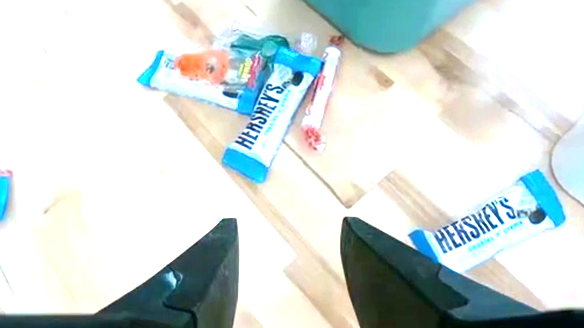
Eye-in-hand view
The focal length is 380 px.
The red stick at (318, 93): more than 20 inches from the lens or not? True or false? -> false
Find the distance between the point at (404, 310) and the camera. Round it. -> 3 inches
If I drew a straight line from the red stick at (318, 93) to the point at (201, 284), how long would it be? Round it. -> 8 inches
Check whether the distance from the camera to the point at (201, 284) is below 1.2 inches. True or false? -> false
